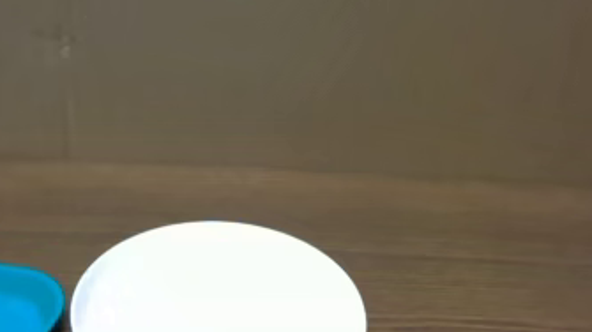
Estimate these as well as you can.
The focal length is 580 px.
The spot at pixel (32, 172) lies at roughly 57.6 centimetres from the camera.
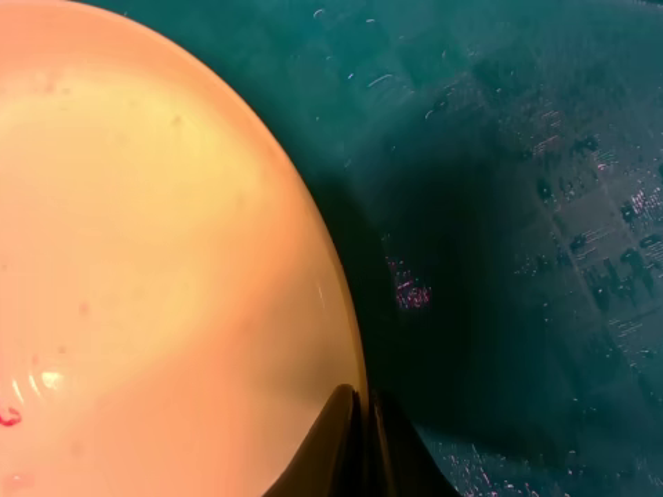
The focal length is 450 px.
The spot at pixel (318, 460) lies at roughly 6.3 centimetres from the camera.
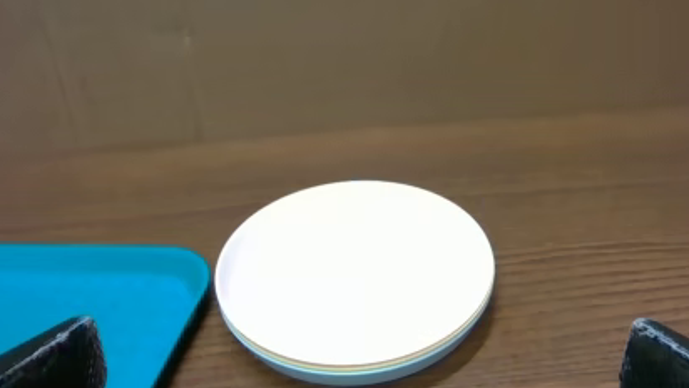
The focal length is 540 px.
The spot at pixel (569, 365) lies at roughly 31.3 centimetres from the camera.
